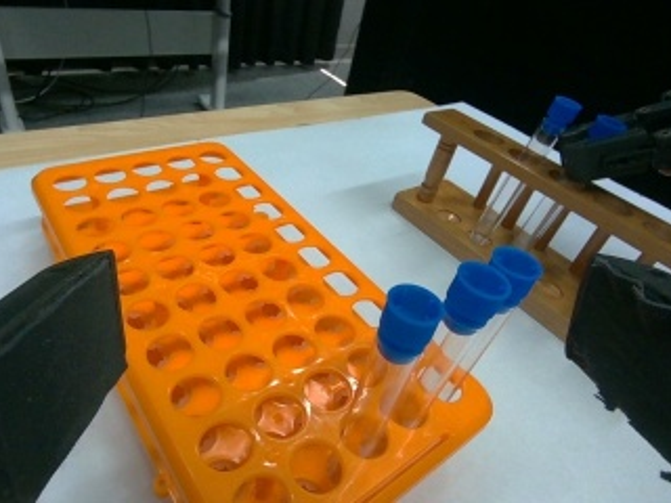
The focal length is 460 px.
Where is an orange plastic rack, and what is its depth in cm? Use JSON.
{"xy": [250, 304], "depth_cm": 20.8}
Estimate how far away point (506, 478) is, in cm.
21.6
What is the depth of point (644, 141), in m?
0.25
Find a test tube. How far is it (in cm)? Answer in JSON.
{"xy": [414, 311], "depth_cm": 12.8}
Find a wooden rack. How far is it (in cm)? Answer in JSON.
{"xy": [437, 204], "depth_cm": 37.4}
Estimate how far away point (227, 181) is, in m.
0.28
